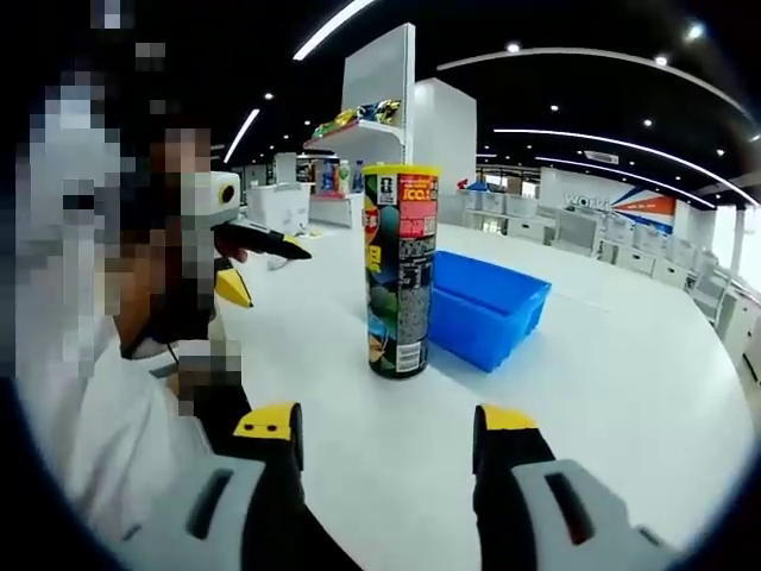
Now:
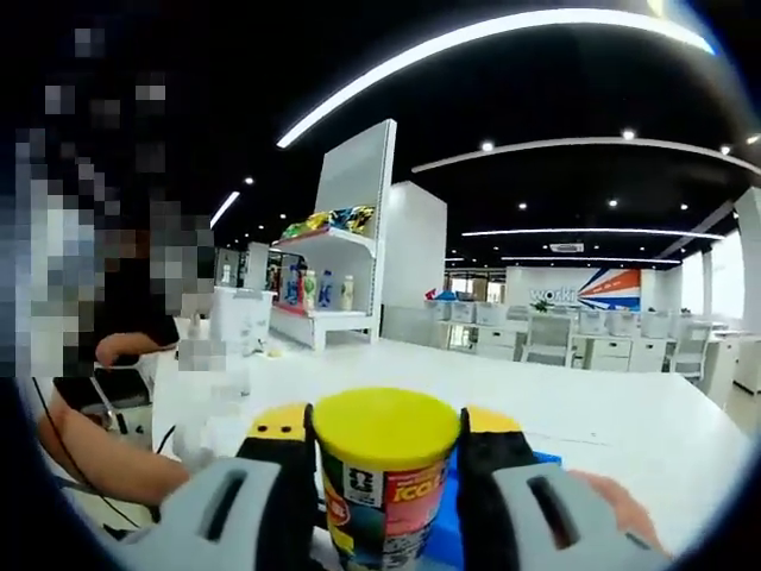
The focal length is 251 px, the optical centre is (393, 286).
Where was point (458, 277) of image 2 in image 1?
[491, 174]
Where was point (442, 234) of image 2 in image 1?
[473, 130]
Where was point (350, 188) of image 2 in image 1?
[373, 87]
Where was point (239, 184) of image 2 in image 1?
[259, 101]
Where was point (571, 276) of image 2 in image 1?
[606, 187]
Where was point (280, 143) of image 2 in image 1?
[296, 56]
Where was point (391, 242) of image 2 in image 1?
[420, 135]
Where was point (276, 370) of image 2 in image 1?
[318, 244]
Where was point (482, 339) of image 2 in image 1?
[511, 230]
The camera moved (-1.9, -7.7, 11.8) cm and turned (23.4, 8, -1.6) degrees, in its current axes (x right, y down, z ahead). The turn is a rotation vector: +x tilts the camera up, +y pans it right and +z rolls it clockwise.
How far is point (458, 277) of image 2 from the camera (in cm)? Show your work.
Same point in image 1: (491, 174)
Lens distortion: too large to triangulate
Depth by eye ≈ 565.7 cm
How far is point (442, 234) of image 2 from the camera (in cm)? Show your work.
Same point in image 1: (473, 130)
Lens distortion: too large to triangulate
Depth by eye ≈ 368.8 cm
